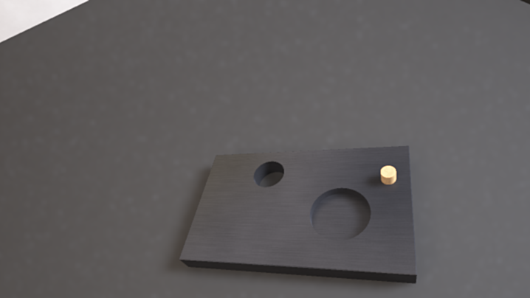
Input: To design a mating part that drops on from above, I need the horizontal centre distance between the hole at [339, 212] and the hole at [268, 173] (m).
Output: 0.07
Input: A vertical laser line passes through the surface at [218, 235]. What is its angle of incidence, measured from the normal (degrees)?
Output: 0
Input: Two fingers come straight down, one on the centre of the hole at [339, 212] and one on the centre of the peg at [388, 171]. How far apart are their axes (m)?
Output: 0.04
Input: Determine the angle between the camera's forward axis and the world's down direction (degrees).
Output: 45
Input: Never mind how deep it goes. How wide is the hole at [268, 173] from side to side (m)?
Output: 0.03
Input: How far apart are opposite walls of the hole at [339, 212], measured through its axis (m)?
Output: 0.04
